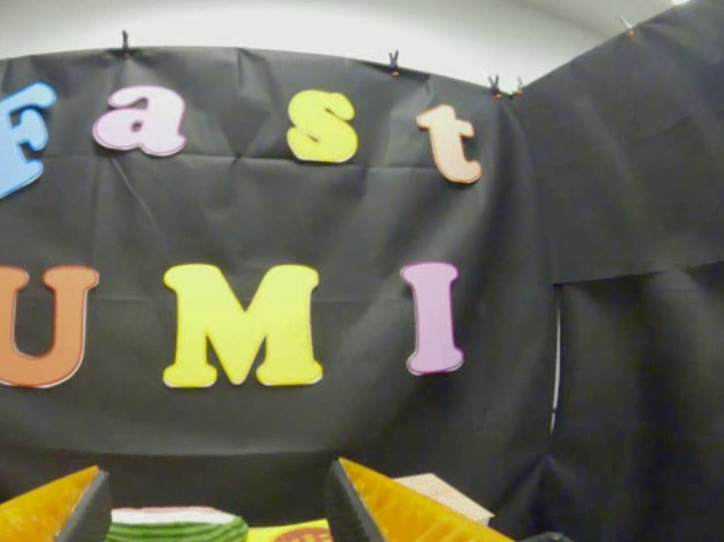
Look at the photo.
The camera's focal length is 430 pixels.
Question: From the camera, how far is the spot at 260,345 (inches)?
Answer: 36.0 in

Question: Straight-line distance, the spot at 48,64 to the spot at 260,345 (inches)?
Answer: 42.9 in

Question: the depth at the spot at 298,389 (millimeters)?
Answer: 923 mm

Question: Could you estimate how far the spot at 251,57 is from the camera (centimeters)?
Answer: 106.7 cm

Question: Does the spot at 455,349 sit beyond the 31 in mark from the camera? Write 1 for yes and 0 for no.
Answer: 1

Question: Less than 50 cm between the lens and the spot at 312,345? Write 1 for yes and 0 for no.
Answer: 0

